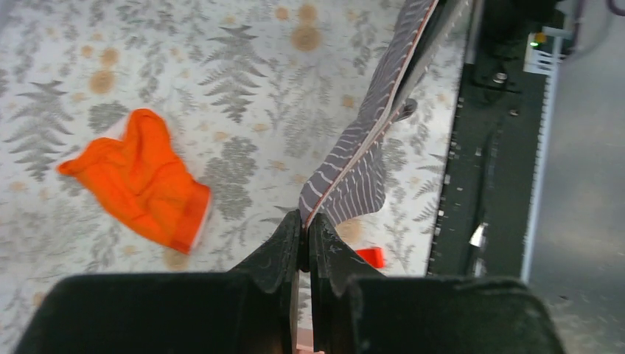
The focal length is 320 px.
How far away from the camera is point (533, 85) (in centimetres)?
45.2

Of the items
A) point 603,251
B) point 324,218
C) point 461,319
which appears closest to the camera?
point 461,319

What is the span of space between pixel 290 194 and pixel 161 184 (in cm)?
17.0

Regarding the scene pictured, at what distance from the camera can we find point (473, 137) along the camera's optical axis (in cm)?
44.7

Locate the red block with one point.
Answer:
(372,257)

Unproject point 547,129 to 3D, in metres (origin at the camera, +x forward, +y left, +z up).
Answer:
(0.443, -0.331, 0.072)

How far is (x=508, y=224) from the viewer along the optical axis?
1.399 ft

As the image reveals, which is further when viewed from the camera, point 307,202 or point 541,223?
point 541,223

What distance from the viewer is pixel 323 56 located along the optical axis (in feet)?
1.544

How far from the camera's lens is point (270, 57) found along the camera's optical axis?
472 mm

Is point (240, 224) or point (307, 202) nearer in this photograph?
point (307, 202)

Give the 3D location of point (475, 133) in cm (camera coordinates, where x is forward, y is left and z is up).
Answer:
(44.7, -23.0, 6.6)

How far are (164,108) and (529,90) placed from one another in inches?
20.91

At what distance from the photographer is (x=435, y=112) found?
0.454 meters

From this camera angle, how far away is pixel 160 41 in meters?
0.481

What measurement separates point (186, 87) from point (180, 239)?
22.3 cm

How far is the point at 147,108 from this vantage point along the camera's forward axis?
46.6 centimetres

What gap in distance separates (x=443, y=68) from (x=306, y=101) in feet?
0.681
